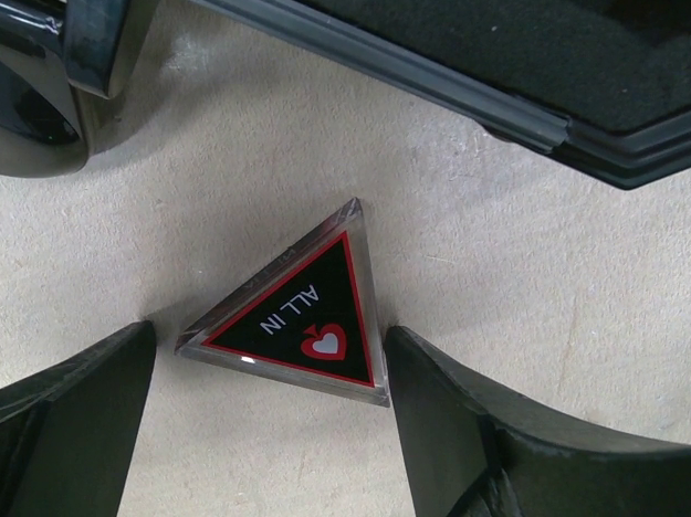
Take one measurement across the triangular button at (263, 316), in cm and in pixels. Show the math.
True size ≈ 5.7 cm
Endpoints: (190, 327), (374, 301)
Apparent size = √((374 - 190)² + (327 - 301)²) = 186 px
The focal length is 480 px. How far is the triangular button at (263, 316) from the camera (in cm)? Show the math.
Distance from the camera = focal length × true size / apparent size = 480 × 5.7 / 186 = 14.7 cm
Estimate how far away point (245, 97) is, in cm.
11.7
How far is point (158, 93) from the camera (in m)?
0.117
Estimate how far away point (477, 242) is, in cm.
13.7
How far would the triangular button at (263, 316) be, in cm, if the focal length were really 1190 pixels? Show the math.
Distance from the camera = focal length × true size / apparent size = 1190 × 5.7 / 186 = 36.5 cm
